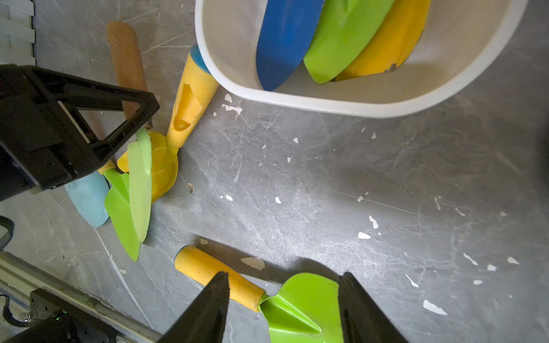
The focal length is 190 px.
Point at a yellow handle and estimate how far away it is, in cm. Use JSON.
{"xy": [199, 85], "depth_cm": 14.6}
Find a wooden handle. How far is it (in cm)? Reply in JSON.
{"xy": [124, 51], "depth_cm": 17.5}
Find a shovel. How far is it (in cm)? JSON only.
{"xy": [302, 311], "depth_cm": 16.1}
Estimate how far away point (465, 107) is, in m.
0.136
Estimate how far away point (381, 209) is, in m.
0.158
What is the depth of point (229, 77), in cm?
12.2
